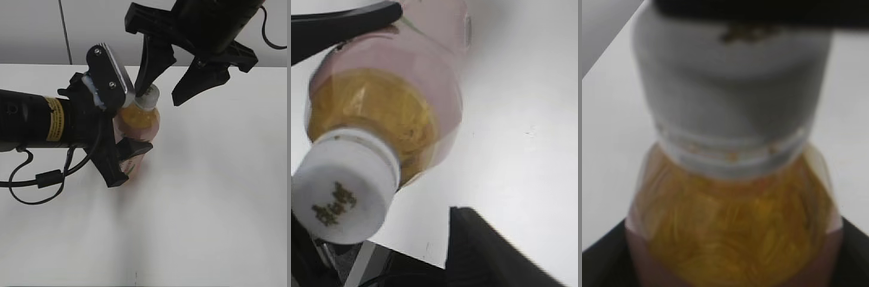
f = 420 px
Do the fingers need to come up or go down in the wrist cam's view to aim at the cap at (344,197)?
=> Up.
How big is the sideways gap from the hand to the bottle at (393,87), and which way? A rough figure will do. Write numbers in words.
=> Right by one centimetre.
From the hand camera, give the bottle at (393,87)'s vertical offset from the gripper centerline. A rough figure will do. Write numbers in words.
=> Up by three centimetres.
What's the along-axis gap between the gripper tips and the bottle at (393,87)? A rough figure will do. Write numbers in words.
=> Three centimetres.
